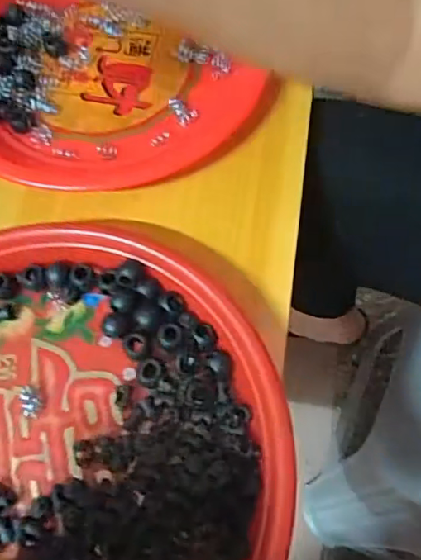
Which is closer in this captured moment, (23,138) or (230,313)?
(230,313)

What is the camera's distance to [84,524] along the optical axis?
0.853ft

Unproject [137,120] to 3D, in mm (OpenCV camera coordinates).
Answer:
(-49, -108, 353)

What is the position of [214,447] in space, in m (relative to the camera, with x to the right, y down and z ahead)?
(0.002, 0.079, 0.267)

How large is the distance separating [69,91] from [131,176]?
0.306 ft

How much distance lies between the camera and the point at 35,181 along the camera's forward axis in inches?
12.38

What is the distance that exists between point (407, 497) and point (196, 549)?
0.934 ft

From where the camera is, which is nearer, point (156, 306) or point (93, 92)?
point (156, 306)

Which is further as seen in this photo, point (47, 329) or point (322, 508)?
point (322, 508)

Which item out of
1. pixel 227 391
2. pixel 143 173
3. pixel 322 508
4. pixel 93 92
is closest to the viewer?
pixel 227 391

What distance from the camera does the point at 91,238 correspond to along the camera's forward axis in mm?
296

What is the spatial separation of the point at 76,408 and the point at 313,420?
1.809 feet

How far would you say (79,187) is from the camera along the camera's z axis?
1.031ft

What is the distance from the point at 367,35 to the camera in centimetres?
25.8

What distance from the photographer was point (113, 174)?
327 millimetres

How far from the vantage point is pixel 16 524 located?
259 millimetres

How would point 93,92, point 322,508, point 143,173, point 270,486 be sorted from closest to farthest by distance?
point 270,486
point 143,173
point 93,92
point 322,508

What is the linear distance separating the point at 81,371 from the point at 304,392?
0.549m

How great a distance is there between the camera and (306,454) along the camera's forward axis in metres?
0.761

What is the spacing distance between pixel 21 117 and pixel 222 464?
25.0 centimetres

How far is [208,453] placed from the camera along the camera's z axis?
266 mm

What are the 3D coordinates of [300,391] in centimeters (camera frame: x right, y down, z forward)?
(12.9, 15.6, 79.2)

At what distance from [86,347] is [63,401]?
2.9cm
